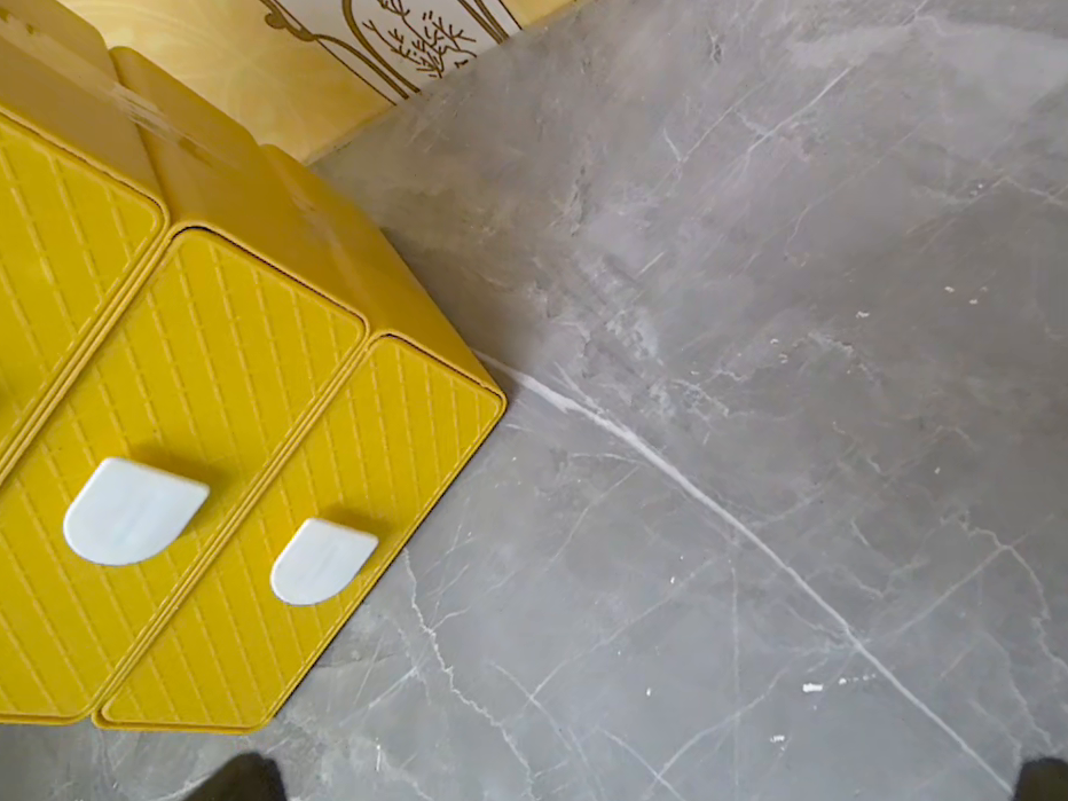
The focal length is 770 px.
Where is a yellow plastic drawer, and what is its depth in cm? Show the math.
Location: (391, 441)
Edges: (178, 727), (446, 365)
Apparent span = sqrt((446 - 178)^2 + (727 - 365)^2) = 450 px
Actual span ≈ 18.4 cm
Depth = focal length * actual span / apparent span = 770 * 18.4 / 450 = 31.5 cm
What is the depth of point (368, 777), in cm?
30.8
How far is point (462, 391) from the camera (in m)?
0.319
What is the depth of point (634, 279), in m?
0.330
